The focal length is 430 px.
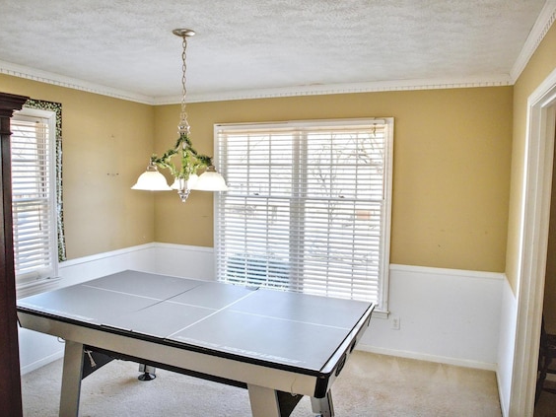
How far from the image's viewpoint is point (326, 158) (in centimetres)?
412

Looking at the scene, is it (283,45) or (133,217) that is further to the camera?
(133,217)

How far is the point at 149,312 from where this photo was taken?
267cm

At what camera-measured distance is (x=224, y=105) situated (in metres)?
4.54

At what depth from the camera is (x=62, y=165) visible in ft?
12.5

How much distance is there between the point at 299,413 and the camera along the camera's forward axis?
9.96 ft

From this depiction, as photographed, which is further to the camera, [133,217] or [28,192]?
[133,217]

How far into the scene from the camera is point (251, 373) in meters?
2.06

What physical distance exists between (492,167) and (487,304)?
117cm

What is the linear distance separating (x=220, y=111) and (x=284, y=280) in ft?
6.26

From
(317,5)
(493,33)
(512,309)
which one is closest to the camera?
(317,5)

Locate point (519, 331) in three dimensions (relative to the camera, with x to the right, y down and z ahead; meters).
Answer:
(1.52, 0.78, 2.71)

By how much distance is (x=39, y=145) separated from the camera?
360cm

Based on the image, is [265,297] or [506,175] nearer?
[265,297]

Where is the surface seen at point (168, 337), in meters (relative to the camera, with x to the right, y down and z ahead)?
(-0.59, 0.69, 2.27)

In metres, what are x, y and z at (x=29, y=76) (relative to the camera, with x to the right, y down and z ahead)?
(-2.04, -1.08, 3.48)

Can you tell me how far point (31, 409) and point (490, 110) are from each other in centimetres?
422

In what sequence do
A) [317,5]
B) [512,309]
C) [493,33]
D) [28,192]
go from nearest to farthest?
[317,5] → [493,33] → [512,309] → [28,192]

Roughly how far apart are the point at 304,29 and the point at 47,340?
3.35 m

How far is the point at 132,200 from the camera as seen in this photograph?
468 cm

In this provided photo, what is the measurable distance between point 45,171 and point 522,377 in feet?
12.9

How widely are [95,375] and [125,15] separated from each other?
9.30 feet

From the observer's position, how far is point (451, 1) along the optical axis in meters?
2.03
